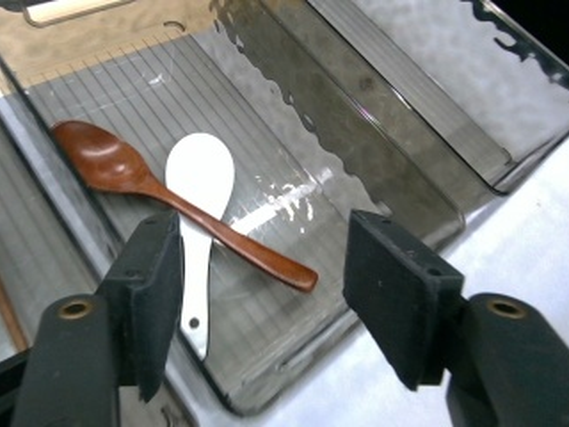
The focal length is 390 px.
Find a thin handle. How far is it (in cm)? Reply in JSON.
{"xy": [281, 267], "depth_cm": 21.9}
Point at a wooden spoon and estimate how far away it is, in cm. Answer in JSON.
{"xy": [111, 164], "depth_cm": 22.7}
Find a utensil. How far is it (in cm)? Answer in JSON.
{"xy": [200, 169], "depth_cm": 24.3}
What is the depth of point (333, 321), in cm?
23.6
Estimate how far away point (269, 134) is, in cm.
28.9
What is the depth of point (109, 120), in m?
0.264
